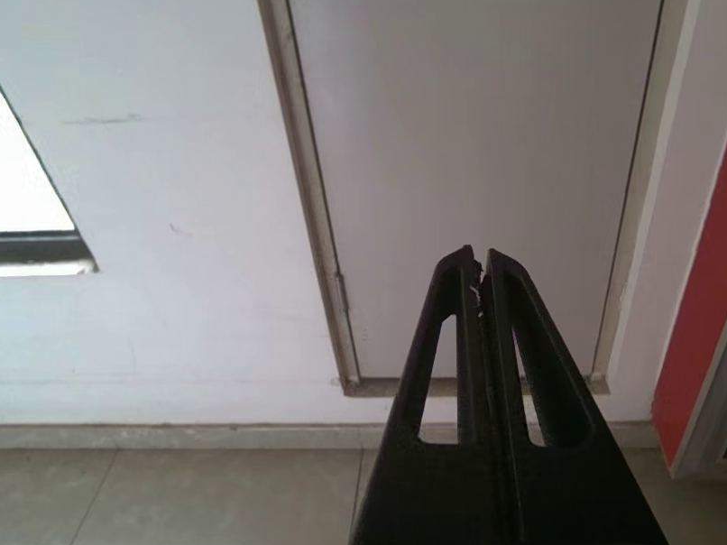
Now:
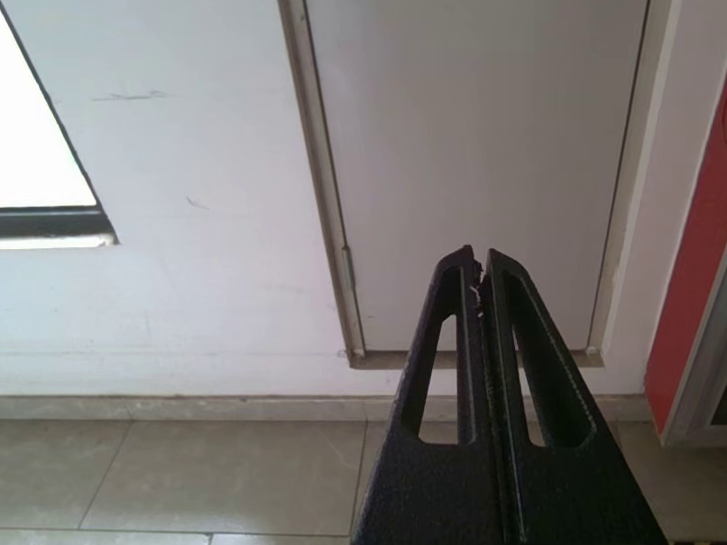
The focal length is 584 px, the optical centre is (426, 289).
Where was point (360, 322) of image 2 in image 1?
[354, 347]
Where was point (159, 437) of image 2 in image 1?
[146, 467]
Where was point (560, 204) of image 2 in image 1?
[564, 229]
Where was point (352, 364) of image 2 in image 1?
[346, 392]
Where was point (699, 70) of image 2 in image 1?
[713, 91]
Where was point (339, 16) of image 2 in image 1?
[328, 35]
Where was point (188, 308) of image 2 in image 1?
[173, 336]
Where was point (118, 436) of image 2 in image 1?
[103, 466]
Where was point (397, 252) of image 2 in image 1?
[392, 278]
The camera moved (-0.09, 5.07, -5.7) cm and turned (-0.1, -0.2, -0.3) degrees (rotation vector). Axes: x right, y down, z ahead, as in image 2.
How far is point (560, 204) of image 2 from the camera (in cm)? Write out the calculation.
In image 1: (564, 229)
Lens distortion: small
With the camera's turn undone = (564, 229) rotated by (0.1, 0.2, 0.3) degrees = (566, 229)
Parallax in y = 229 - 204 = 25 px
Pixels from centre = 229 - 289 = -60 px
Depth = (focal length * move down - pixels from centre * move ahead) / parallax = (584 * 5.07 - (-60) * (-5.7)) / 25 = (2960.88 - 342) / 25 = 2618.88 / 25 = 104.8 cm
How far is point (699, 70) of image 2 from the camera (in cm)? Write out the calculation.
In image 1: (713, 91)
Lens distortion: small
With the camera's turn undone = (713, 91) rotated by (0.1, 0.2, 0.3) degrees = (717, 91)
Parallax in y = 91 - 70 = 21 px
Pixels from centre = 91 - 289 = -198 px
Depth = (focal length * move down - pixels from centre * move ahead) / parallax = (584 * 5.07 - (-198) * (-5.7)) / 21 = (2960.88 - 1128.6) / 21 = 1832.28 / 21 = 87.3 cm
